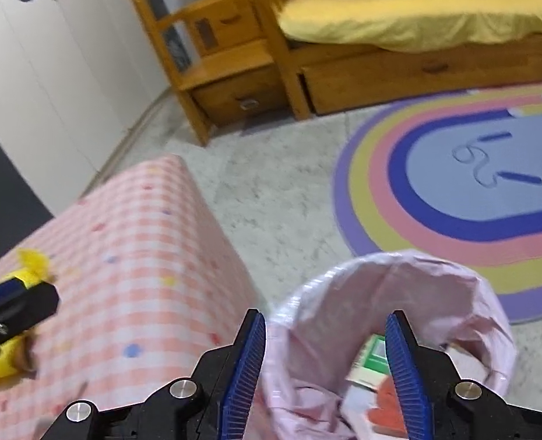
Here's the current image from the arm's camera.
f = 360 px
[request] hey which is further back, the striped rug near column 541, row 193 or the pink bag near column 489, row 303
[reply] The striped rug
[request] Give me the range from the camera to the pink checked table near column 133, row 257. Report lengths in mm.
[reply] Approx. 367 mm
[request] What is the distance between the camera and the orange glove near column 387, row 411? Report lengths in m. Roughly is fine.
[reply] Approx. 0.38 m
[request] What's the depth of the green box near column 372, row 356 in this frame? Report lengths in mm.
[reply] Approx. 474 mm
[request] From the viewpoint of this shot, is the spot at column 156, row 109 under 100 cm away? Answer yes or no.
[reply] No
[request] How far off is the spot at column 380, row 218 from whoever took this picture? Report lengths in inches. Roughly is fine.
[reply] Approx. 33 in
